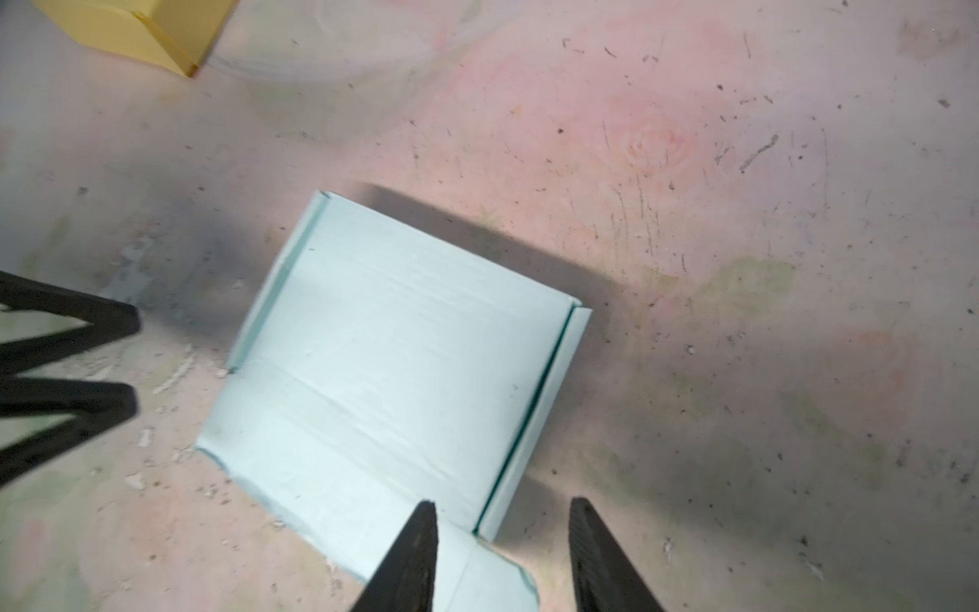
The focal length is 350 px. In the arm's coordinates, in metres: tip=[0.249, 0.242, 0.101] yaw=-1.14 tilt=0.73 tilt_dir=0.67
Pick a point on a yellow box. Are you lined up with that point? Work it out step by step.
Yellow box: pixel (164, 32)
Spot straight below the gripper: (522, 480)
Offset right in the image ≈ -0.264 m
Offset up in the image ≈ 0.288 m
Image right, in the arm's axes = (cos(yaw), sin(yaw)) = (cos(-1.14), sin(-1.14)) = (0.418, -0.909)
Image up, in the arm's axes = (-sin(yaw), cos(yaw)) = (0.909, 0.418)
Move = offset right · image right + offset up · image up = -0.264 · (0.418, -0.909) + 0.288 · (0.909, 0.418) = (0.151, 0.360) m
Goal = tip + move = (0.249, 0.242) + (0.151, 0.360) = (0.400, 0.602) m
Distance to move = √(0.151² + 0.360²) = 0.390 m
Lined up (within 0.02 m)? 0.390 ≥ 0.02, so no
